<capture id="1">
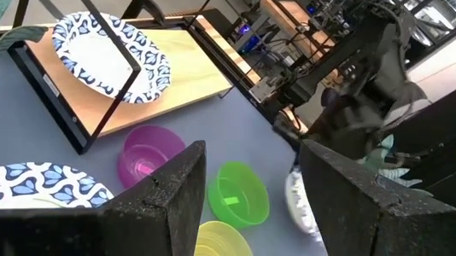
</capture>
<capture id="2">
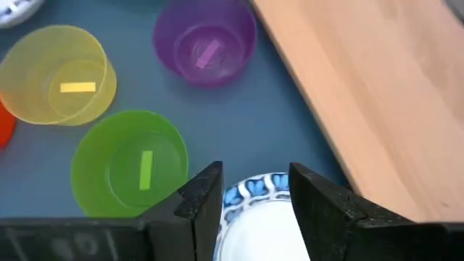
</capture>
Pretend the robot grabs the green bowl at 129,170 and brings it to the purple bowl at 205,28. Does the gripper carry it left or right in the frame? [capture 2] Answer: Right
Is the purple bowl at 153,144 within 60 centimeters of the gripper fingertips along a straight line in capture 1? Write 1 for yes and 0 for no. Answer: 1
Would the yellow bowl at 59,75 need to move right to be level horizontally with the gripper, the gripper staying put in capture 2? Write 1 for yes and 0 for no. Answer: 1
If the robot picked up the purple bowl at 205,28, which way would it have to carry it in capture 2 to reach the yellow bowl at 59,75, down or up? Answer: Down
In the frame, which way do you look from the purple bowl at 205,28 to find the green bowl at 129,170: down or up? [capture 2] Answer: Down
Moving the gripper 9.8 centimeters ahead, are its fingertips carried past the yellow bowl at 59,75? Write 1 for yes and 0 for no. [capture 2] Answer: 0
